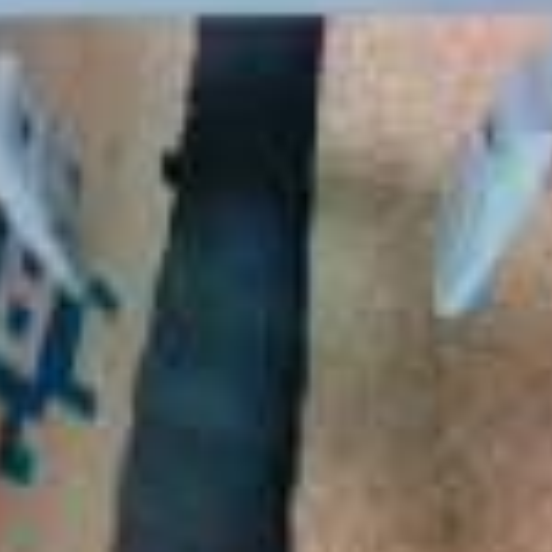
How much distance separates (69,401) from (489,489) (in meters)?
0.153

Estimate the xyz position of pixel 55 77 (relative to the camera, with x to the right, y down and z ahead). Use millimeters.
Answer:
(-45, -41, 159)

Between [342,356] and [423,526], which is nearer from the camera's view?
[423,526]

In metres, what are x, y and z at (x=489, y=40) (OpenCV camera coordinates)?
(0.093, -0.103, 0.339)

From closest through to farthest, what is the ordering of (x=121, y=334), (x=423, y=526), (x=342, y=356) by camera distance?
(x=121, y=334) < (x=423, y=526) < (x=342, y=356)

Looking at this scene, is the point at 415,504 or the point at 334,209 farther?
the point at 334,209

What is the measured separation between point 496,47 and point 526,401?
0.158m

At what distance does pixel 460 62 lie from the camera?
33.7 cm

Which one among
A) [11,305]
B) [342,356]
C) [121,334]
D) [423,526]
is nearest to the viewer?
[11,305]

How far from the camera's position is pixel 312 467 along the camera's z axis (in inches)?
10.90

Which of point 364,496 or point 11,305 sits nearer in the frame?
point 11,305

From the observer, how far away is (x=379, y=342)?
0.293m

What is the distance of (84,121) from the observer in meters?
0.168

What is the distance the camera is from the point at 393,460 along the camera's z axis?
27.2 cm

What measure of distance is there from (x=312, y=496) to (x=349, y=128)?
0.512ft

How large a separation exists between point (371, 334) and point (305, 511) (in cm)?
6.9

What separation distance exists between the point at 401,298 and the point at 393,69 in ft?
0.358

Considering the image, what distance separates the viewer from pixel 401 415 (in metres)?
0.278

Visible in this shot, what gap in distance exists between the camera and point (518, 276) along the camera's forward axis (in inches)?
11.44

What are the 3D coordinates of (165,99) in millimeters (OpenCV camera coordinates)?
(-27, -44, 191)

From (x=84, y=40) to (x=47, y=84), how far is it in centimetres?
1.5

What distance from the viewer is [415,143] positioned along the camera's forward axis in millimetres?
326

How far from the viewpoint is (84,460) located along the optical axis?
16.9cm
